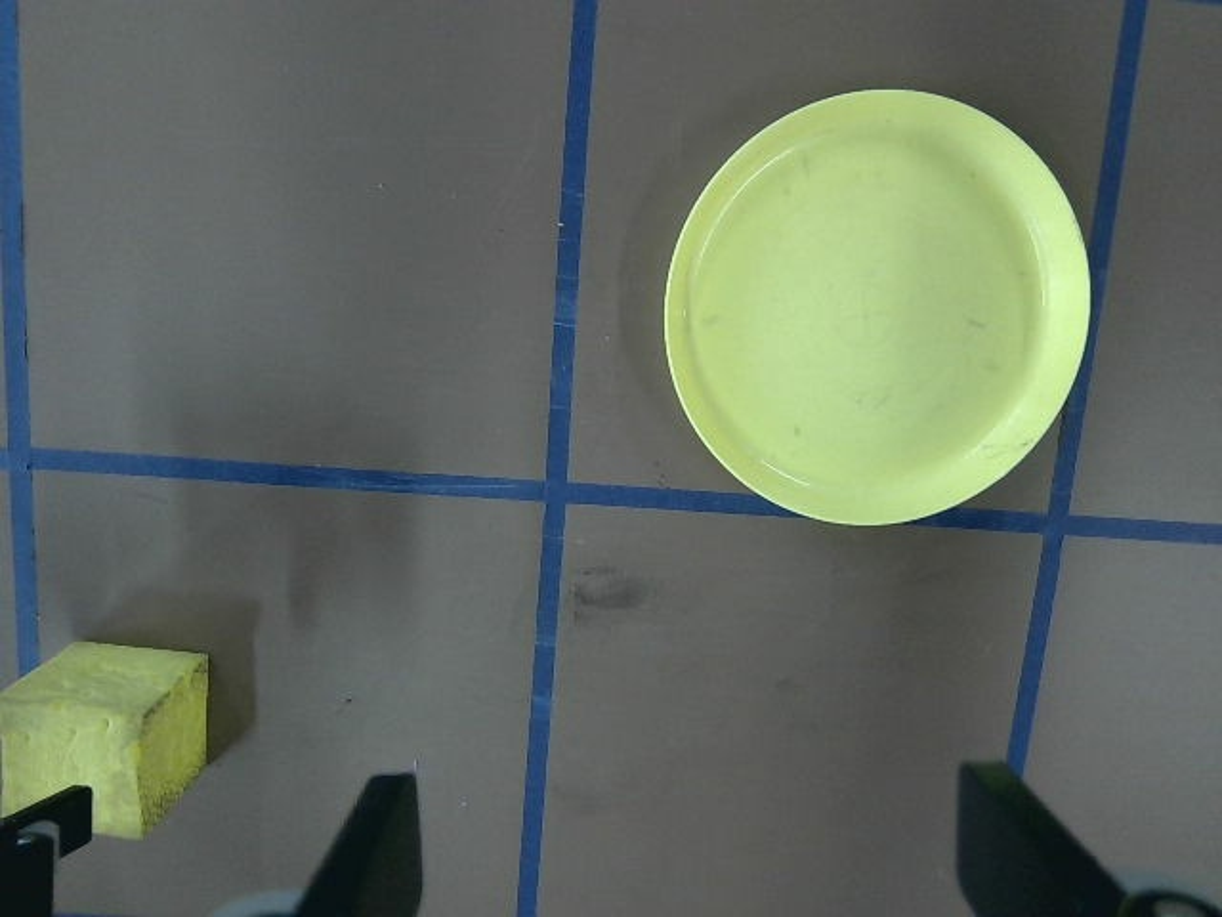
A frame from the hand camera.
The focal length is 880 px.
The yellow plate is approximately 0.18 meters in width.
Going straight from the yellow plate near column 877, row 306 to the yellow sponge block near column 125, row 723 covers 0.37 meters.
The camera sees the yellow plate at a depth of 0.39 meters.
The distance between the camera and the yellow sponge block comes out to 0.36 meters.
